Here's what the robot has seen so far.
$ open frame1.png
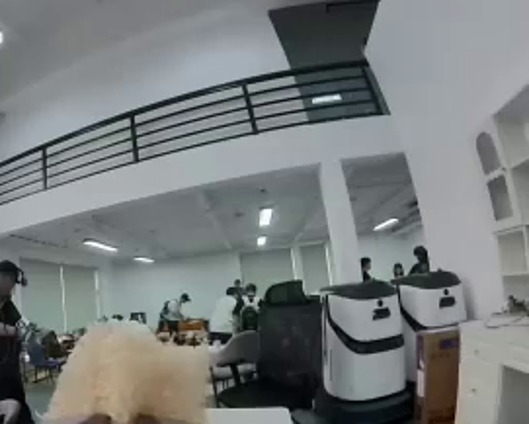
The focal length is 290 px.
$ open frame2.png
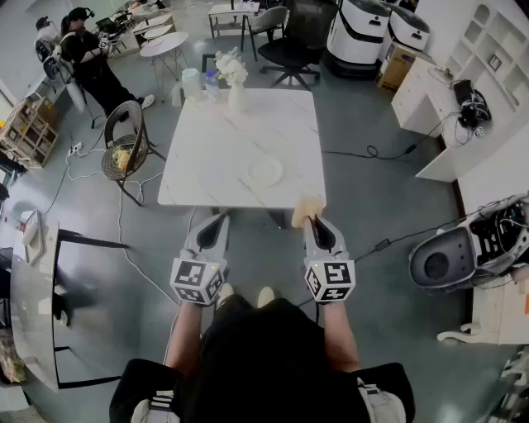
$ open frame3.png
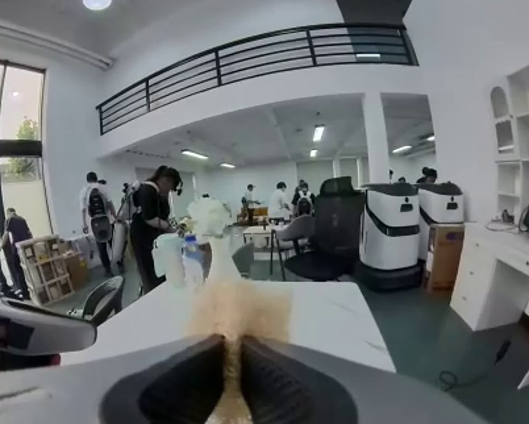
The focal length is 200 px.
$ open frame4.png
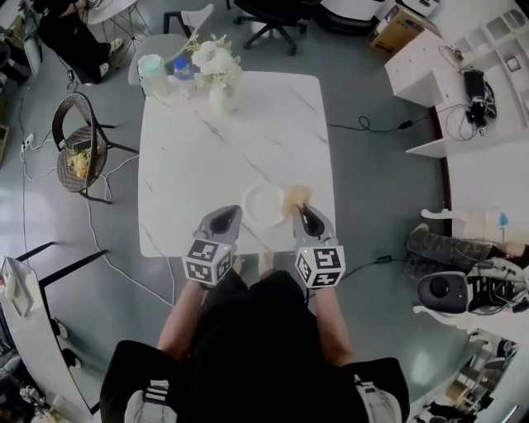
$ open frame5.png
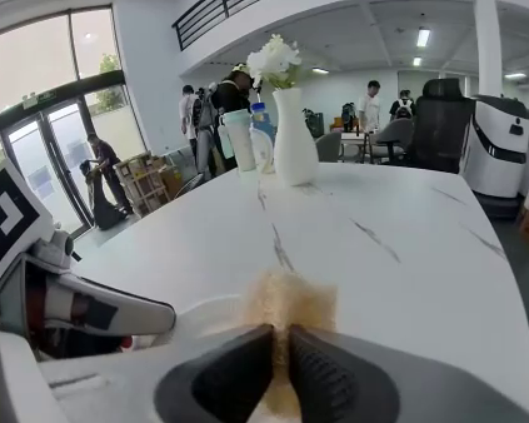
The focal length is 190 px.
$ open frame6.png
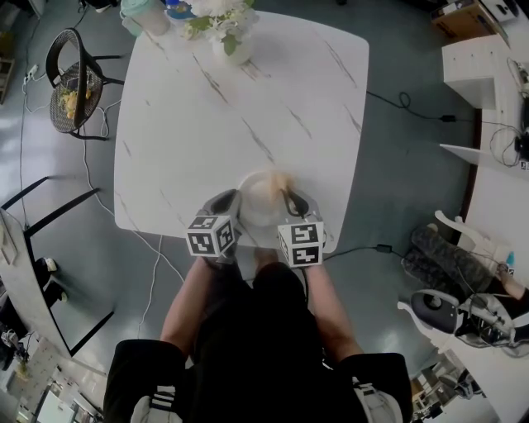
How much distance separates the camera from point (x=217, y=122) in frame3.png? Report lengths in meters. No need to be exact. The distance from the camera to point (x=217, y=122) in frame3.png is 3.5 m.
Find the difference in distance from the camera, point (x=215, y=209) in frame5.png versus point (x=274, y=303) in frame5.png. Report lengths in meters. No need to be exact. Seen from the camera, point (x=215, y=209) in frame5.png lies further off than point (x=274, y=303) in frame5.png by about 0.3 m.
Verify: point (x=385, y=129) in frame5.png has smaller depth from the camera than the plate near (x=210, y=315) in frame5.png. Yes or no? No
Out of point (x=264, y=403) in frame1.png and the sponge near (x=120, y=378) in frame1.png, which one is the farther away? Seen from the camera, of point (x=264, y=403) in frame1.png and the sponge near (x=120, y=378) in frame1.png the further one is point (x=264, y=403) in frame1.png.
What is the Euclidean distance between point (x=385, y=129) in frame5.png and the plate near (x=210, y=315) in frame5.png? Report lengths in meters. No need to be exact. Measured point to point, point (x=385, y=129) in frame5.png and the plate near (x=210, y=315) in frame5.png are 1.9 m apart.
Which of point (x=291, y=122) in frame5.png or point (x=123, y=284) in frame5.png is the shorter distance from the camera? Of point (x=291, y=122) in frame5.png and point (x=123, y=284) in frame5.png, nearest the camera position is point (x=123, y=284) in frame5.png.
